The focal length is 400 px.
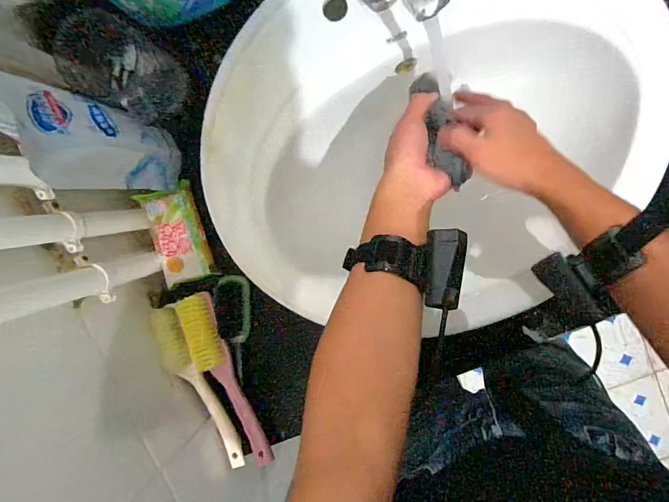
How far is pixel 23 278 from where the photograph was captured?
1.280 feet

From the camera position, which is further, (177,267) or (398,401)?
(177,267)

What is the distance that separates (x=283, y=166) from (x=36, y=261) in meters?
0.258

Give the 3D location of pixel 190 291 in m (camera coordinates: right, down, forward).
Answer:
(-0.166, 0.049, 0.506)

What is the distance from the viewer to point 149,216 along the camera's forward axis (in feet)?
1.640

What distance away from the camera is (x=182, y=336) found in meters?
0.508

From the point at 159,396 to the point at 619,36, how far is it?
2.165 ft

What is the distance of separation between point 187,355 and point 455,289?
33.7 cm

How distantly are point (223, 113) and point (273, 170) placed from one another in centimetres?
8.0

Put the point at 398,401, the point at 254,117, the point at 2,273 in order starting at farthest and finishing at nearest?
the point at 254,117, the point at 2,273, the point at 398,401

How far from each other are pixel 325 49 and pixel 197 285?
0.312 meters

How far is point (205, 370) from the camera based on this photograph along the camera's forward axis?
51.2cm

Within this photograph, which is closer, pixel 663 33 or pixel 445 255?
pixel 445 255

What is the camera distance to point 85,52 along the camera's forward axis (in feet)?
1.506

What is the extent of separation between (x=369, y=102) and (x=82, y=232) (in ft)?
1.223

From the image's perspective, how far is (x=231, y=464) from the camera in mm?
526

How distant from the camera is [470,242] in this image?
1.732 ft

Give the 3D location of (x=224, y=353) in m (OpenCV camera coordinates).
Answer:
(-0.130, 0.126, 0.513)

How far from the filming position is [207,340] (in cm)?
50.9

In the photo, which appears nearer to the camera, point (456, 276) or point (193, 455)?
point (456, 276)

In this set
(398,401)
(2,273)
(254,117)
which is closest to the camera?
(398,401)

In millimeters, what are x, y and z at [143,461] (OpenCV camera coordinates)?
(-188, 212, 432)

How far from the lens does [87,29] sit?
0.458 m
